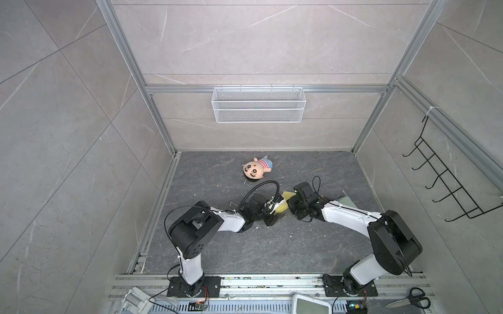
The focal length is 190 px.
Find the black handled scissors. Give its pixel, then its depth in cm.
(416, 295), 73.6 cm
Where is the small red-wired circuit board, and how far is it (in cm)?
(197, 306), 71.2 cm
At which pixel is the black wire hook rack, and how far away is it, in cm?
(470, 208), 60.3 cm
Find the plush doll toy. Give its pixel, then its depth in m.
(254, 170), 1.020 m
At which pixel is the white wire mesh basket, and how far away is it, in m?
(226, 108), 0.958 m
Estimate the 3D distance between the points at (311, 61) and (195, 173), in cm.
83.4
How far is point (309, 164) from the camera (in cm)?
116.8
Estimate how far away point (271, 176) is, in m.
1.108
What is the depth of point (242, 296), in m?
0.738
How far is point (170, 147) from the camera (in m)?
1.224
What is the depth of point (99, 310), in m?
0.691
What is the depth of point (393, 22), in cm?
75.2
